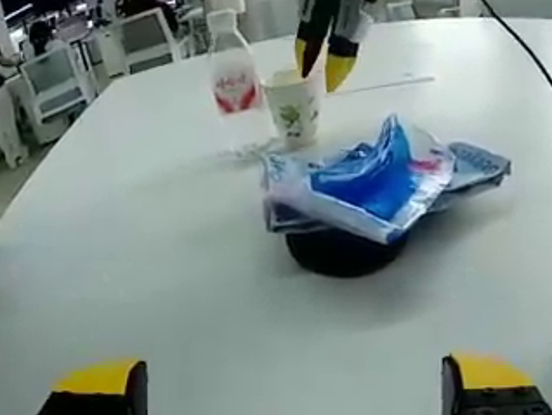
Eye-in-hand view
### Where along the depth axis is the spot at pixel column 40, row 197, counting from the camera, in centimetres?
Close to 48.0 centimetres.

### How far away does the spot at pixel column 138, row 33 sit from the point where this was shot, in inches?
It's about 93.5 inches away.

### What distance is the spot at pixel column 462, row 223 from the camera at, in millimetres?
I'd estimate 283 millimetres.

